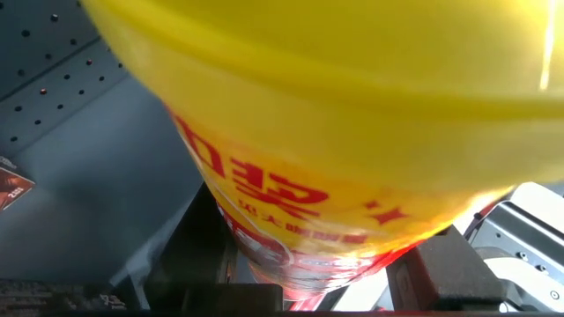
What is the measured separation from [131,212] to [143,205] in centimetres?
1.1

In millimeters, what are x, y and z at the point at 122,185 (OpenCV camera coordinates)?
(-152, 24, 277)

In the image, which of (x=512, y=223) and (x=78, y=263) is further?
(x=512, y=223)

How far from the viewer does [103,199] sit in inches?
10.63

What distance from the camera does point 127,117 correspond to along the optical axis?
1.011 feet

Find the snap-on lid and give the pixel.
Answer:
(353, 71)

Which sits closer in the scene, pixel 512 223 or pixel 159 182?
pixel 159 182

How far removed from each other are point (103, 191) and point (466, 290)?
297 mm

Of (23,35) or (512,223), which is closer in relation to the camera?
(23,35)

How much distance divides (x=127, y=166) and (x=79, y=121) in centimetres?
7.9

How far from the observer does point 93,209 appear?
0.871 feet

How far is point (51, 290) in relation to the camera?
164 millimetres

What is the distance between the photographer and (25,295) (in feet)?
0.468

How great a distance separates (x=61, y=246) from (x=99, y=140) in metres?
0.106

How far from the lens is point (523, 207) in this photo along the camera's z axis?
15.63 inches

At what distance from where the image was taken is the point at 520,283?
36.7 cm

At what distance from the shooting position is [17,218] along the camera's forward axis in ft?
0.848

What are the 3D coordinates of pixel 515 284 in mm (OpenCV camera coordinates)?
(298, 159, 365)
